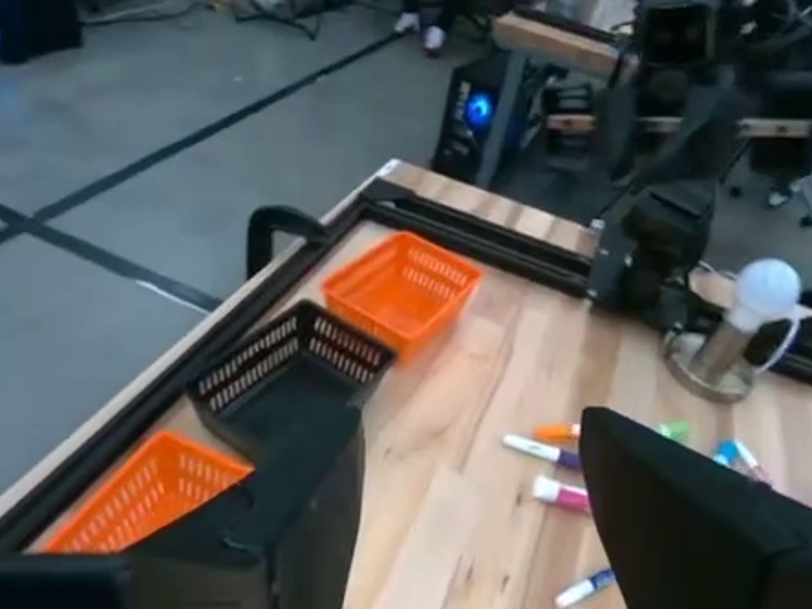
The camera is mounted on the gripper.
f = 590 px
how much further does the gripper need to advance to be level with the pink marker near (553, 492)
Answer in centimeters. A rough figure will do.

33 cm.

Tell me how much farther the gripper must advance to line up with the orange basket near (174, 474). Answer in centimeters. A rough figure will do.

28 cm.

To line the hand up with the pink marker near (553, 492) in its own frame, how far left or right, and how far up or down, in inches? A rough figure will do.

Right 4 in; down 10 in.

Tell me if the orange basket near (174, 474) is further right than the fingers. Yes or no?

No.

